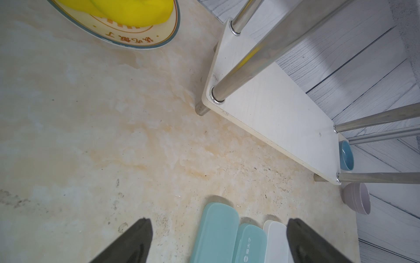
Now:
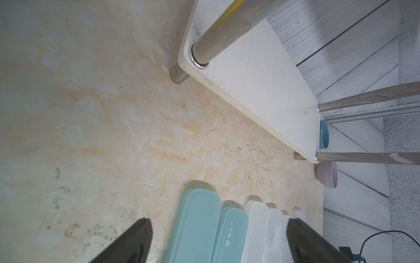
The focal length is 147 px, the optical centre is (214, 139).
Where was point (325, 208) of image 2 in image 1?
[361, 240]
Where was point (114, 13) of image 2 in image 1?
[159, 71]
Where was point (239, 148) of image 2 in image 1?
[255, 168]
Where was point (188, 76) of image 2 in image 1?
[209, 110]
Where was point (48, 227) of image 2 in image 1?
[109, 223]
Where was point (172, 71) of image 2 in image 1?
[197, 107]
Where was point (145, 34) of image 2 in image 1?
[178, 82]
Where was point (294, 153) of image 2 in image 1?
[314, 174]
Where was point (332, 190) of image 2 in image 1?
[367, 217]
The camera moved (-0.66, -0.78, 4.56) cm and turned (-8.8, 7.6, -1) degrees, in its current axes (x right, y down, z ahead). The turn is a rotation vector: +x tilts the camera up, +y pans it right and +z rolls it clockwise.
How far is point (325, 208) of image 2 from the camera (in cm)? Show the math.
Match in image 1: (361, 240)
Lens distortion: small, but non-square pixels can throw off triangulation
Estimated depth ≈ 71.2 cm
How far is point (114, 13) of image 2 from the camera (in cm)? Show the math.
Match in image 1: (159, 71)
Lens distortion: small, but non-square pixels can throw off triangulation
Estimated depth ≈ 18.2 cm
